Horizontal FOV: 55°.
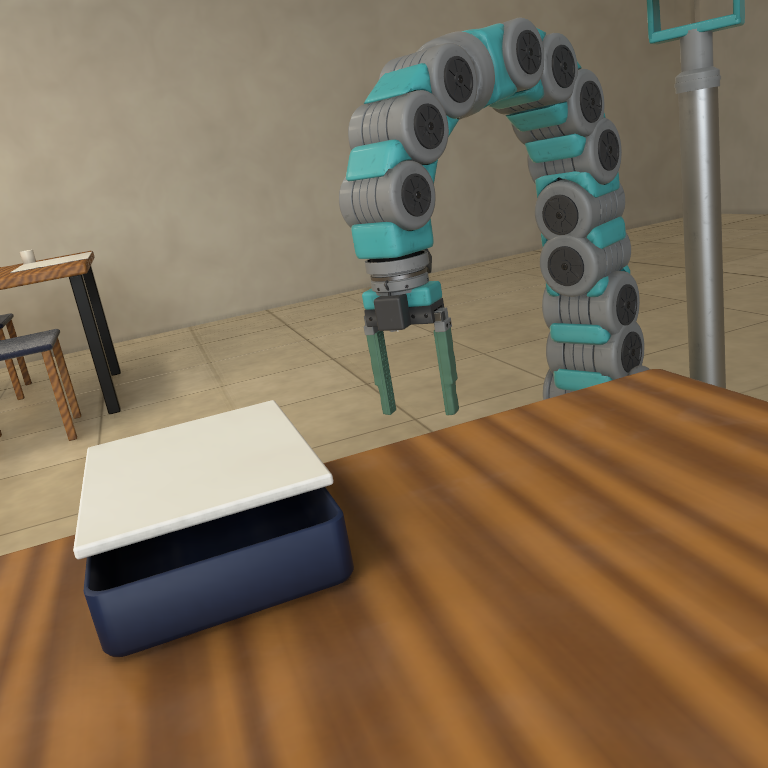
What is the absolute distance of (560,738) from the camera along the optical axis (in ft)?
0.863

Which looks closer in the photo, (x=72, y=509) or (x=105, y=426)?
(x=72, y=509)

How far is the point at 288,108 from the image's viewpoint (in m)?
5.447

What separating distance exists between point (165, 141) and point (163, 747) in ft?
17.970

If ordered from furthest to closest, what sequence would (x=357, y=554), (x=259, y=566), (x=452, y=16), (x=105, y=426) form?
(x=452, y=16) → (x=105, y=426) → (x=357, y=554) → (x=259, y=566)

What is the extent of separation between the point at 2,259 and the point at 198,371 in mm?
1989

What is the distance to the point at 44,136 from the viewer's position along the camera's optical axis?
16.287ft

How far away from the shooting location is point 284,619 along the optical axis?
1.187 ft

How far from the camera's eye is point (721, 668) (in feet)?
0.928

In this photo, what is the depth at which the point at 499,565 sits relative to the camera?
376 millimetres

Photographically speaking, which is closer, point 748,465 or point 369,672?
point 369,672

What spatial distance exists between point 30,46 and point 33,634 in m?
5.465

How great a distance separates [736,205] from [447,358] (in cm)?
663.3

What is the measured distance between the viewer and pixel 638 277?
462.3 centimetres

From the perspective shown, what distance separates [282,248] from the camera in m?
5.667

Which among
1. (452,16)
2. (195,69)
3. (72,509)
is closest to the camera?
(72,509)

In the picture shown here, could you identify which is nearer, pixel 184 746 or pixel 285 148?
pixel 184 746

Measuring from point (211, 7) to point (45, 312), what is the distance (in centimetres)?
245.2

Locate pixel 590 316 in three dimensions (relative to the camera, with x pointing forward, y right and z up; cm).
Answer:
(104.3, 29.5, 9.7)

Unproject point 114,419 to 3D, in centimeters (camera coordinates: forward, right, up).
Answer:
(349.4, -129.0, -17.0)

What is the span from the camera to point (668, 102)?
6503 millimetres

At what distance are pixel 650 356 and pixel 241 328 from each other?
9.823ft

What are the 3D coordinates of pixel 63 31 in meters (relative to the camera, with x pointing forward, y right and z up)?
(4.863, -2.135, 2.349)
